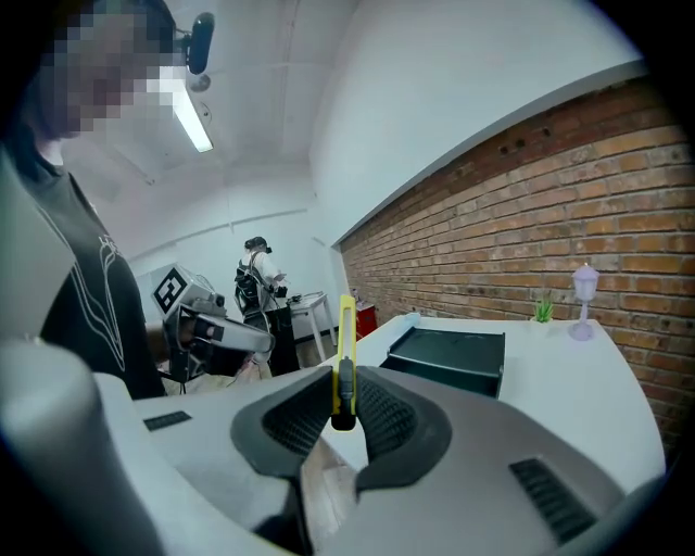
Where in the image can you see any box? (451, 356)
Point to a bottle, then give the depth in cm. not in this picture
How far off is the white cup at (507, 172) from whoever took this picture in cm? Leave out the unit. not in view
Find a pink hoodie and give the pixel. not in the image
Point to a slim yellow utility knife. (344, 356)
